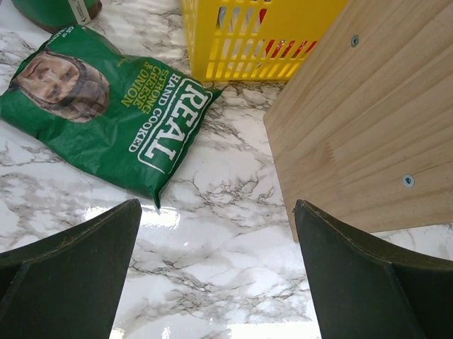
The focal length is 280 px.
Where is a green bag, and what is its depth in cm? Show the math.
Pixel: (120, 116)
Opposite edges: (19, 65), (187, 148)
Apparent size = √((187 - 19)² + (148 - 65)²) = 187 px
Actual size ≈ 21.7 cm
Distance from the camera = focal length × actual size / apparent size = 280 × 21.7 / 187 = 32.5 cm
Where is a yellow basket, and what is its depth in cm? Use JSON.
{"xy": [239, 39], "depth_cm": 34.2}
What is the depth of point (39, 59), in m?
0.317
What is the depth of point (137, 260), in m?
0.338
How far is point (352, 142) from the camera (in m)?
0.260
